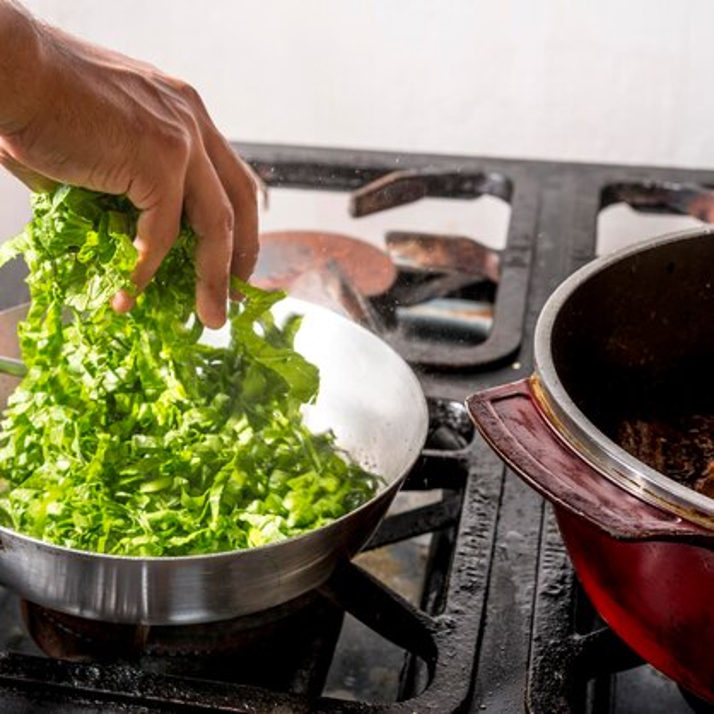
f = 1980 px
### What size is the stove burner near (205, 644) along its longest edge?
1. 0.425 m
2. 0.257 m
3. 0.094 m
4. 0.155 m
4.

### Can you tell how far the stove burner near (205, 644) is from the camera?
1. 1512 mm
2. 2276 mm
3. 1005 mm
3.

